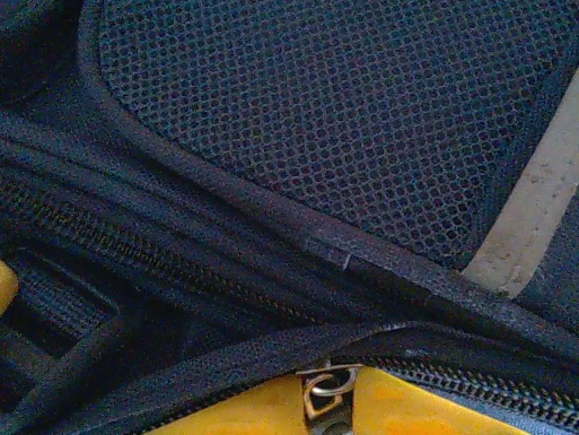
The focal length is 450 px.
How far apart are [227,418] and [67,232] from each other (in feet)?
0.191

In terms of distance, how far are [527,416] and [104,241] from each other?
0.095 m

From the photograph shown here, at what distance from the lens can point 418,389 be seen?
0.257 feet

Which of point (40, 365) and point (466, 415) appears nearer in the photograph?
point (466, 415)

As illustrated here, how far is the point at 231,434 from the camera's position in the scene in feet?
0.231

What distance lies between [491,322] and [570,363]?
0.054 feet

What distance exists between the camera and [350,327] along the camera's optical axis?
3.24 inches

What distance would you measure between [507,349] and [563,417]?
0.050 ft

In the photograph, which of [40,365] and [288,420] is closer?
[288,420]

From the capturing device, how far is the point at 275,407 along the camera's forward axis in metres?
0.074

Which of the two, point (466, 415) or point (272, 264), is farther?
point (272, 264)

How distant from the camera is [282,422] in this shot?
0.228ft

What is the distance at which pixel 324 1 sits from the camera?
11.9 centimetres

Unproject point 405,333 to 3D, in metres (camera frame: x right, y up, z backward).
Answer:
(0.023, -0.022, -0.084)

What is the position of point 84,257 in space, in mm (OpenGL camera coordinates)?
(-46, -9, -103)

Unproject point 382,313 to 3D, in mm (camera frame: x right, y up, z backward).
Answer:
(19, -20, -91)

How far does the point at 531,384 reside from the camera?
0.260 ft

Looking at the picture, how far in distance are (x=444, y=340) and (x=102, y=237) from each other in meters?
0.076

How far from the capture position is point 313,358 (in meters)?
0.080

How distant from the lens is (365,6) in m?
0.118
